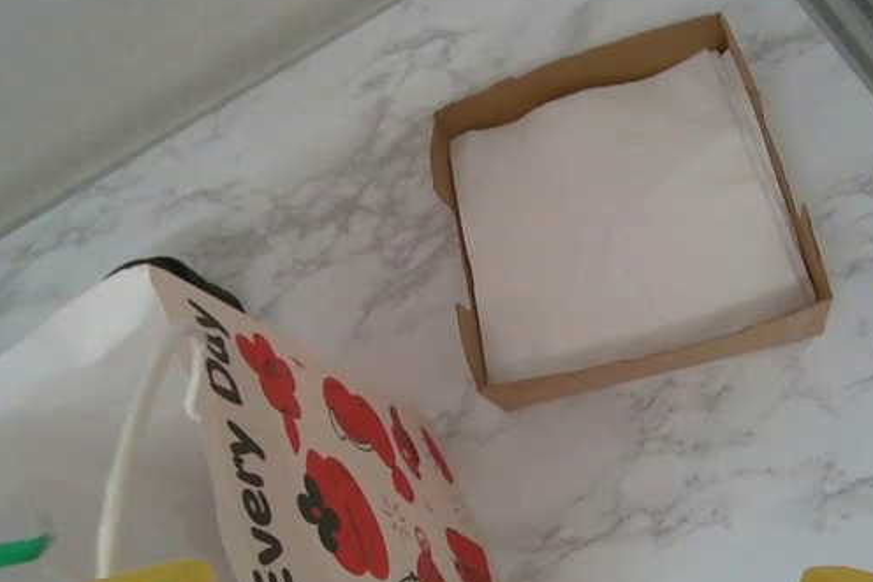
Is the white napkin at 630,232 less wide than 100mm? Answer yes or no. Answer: no
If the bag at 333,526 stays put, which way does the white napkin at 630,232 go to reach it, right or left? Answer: left
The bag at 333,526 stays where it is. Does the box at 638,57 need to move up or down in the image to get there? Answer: down
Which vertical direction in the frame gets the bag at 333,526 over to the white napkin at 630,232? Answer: up
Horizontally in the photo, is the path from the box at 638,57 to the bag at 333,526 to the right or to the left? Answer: left
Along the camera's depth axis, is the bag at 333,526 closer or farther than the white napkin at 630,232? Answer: closer
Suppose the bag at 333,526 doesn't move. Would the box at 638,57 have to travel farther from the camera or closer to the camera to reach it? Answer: closer
